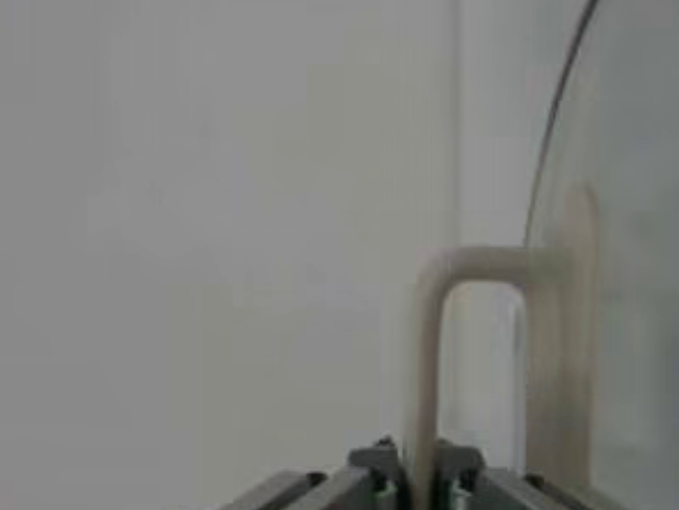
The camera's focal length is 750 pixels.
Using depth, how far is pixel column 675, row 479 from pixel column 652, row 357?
About 4.4 cm.

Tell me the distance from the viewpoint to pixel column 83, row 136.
About 53.3 cm.

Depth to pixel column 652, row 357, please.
About 27.2 cm.

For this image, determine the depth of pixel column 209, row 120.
About 53.8 cm.

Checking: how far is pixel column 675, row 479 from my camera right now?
About 25.7 cm.

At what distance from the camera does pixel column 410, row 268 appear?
About 54.3 cm.

